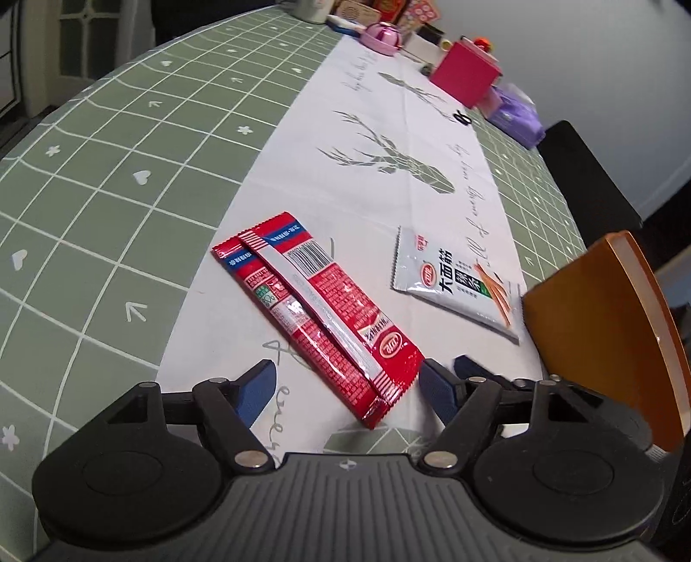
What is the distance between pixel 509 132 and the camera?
595 mm

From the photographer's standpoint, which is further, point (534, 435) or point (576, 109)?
point (576, 109)

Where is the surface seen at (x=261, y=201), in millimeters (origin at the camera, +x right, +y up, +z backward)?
(-59, 61, -212)

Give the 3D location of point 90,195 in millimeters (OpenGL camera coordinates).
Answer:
(-169, 62, -156)

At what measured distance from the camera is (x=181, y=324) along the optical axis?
149mm

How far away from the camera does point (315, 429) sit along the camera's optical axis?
6.00 inches

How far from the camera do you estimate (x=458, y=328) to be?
0.754 ft

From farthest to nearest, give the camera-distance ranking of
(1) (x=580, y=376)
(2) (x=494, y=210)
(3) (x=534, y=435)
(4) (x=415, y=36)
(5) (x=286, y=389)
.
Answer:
(4) (x=415, y=36) > (2) (x=494, y=210) > (1) (x=580, y=376) > (5) (x=286, y=389) > (3) (x=534, y=435)

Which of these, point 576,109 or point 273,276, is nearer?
point 273,276

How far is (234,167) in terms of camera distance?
0.218 meters

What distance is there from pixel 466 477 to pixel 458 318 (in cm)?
18.9

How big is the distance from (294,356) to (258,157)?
0.160 m

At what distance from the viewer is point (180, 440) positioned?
0.061 meters

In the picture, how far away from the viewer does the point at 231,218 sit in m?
0.194

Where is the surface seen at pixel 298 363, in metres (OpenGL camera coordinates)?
(-0.026, -0.039, -0.167)

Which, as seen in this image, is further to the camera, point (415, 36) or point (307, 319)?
point (415, 36)

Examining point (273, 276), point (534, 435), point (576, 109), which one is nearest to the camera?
point (534, 435)

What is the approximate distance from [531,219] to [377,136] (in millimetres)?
257

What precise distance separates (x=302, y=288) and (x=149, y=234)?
99 millimetres

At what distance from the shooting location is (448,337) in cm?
22.1

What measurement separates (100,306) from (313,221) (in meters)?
0.149

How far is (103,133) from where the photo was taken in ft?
0.592

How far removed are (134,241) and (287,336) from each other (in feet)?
0.353
